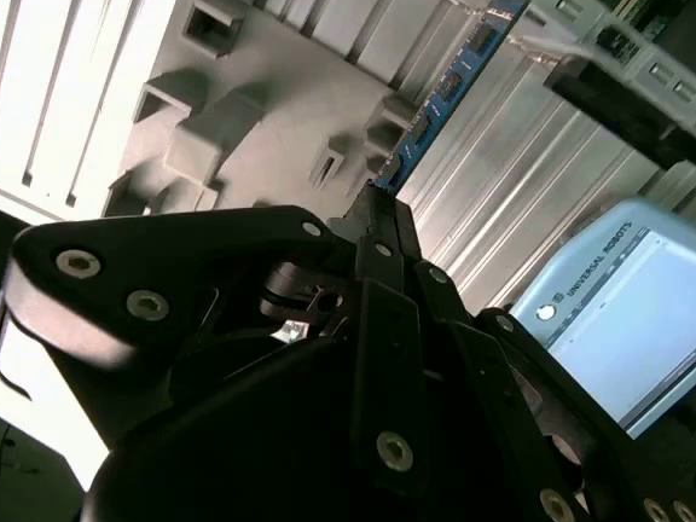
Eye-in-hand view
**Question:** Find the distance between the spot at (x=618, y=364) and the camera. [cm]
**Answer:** approximately 48 cm

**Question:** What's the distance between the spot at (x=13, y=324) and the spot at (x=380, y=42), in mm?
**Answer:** approximately 348 mm

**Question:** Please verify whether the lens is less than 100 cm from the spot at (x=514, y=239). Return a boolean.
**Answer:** true

